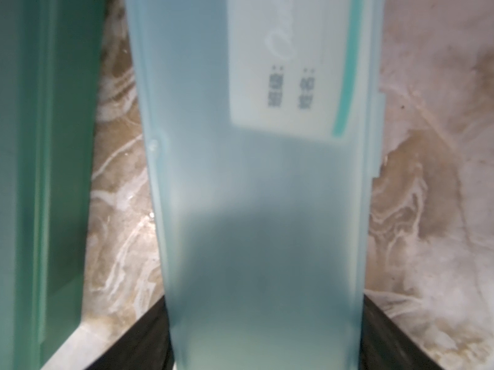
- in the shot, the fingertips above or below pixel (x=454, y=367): above
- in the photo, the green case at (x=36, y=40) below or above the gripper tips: above
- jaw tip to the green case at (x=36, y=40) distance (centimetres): 11.3
